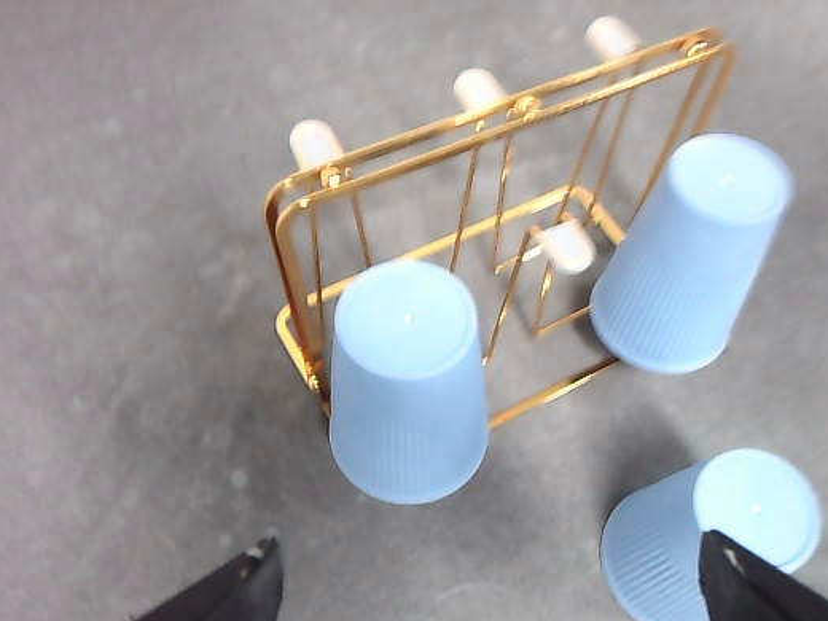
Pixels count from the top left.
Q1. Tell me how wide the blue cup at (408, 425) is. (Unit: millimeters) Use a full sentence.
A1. The estimated width of the blue cup at (408, 425) is 65 mm.

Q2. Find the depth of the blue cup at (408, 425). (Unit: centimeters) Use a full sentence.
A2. The depth of the blue cup at (408, 425) is 29.9 cm.

